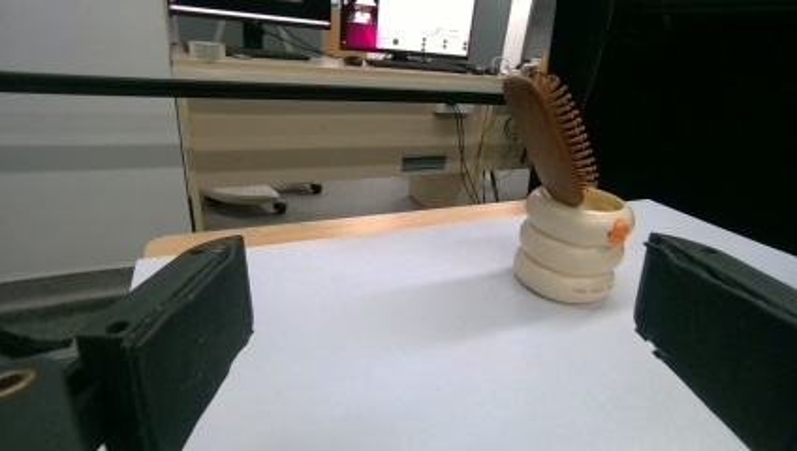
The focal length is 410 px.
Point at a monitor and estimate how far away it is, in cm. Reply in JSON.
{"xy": [405, 29], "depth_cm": 177.6}
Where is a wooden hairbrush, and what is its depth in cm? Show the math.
Position in the image: (546, 115)
Edge pixels: (530, 74), (578, 205)
Span in pixels = sqrt((578 - 530)^2 + (205 - 74)^2) = 140 px
Actual span: about 12.2 cm
Depth = focal length * actual span / span in pixels = 410 * 12.2 / 140 = 35.7 cm
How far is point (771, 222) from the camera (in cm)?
120.4
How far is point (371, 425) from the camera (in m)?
0.258
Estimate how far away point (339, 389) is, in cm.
28.2
